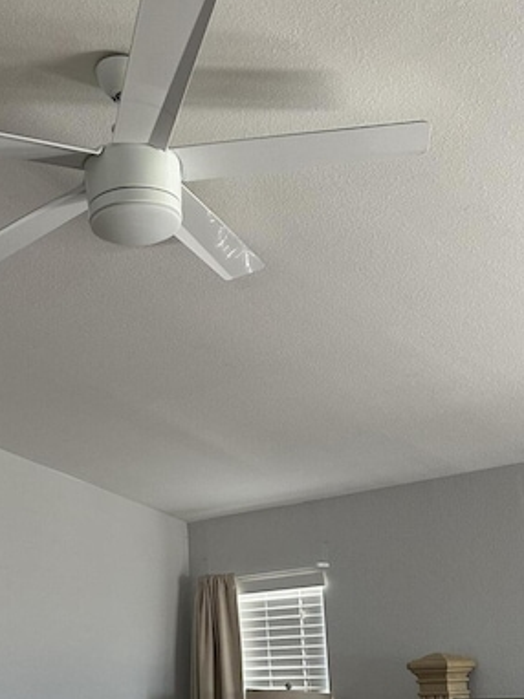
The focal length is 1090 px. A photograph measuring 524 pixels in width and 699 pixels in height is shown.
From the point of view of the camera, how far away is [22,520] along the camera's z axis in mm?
4792

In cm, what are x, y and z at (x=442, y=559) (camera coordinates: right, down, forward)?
(74, 86, 442)

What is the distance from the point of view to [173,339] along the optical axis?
3.63m

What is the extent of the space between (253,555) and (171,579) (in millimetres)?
479

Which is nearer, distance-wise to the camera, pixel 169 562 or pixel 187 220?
pixel 187 220

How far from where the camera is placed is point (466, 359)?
3563 mm

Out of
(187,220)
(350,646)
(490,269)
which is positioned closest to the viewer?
(187,220)

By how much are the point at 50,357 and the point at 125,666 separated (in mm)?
1856

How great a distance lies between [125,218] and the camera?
6.96 ft

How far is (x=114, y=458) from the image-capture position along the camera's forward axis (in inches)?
187

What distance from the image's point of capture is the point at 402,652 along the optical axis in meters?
4.46

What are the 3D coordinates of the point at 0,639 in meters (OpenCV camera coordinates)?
(-1.12, 1.24, 4.57)

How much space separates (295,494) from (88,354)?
153 cm

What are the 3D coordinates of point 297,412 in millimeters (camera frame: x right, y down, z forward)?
(133, 240, 4083)

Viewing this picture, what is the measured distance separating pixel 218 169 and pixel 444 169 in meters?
0.70

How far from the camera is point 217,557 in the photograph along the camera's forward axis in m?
5.32

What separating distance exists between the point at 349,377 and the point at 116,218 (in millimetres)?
1791

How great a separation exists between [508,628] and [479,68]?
8.28ft

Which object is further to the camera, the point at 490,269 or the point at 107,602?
the point at 107,602

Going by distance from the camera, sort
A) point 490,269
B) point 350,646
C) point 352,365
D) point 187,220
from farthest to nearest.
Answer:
point 350,646 > point 352,365 > point 490,269 > point 187,220

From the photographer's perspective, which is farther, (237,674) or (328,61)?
(237,674)

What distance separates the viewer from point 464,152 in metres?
2.56

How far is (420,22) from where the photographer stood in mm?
2187
